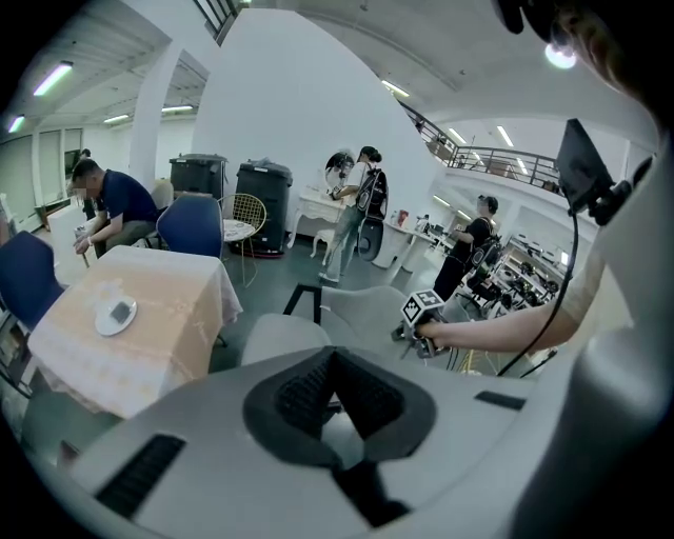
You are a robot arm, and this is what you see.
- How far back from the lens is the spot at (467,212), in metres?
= 4.5
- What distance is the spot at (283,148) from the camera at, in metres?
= 1.8
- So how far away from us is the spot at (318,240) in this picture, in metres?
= 2.5
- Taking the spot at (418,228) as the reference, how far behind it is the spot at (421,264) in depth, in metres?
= 0.8
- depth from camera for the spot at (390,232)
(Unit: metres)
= 2.4
